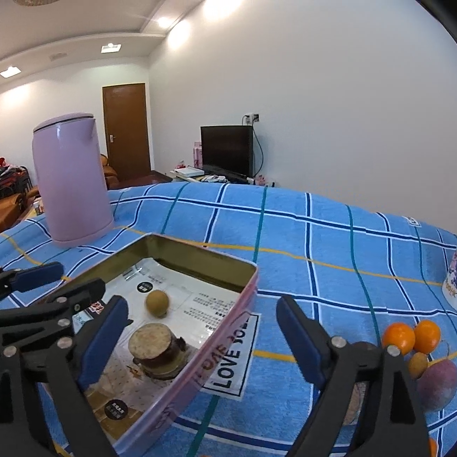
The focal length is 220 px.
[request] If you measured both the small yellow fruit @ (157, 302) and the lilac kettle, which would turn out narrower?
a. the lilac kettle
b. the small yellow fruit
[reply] b
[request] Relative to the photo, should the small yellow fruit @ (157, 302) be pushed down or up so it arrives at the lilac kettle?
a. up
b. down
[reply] a
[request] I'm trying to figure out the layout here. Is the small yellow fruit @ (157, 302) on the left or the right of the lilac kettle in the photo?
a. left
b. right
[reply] b
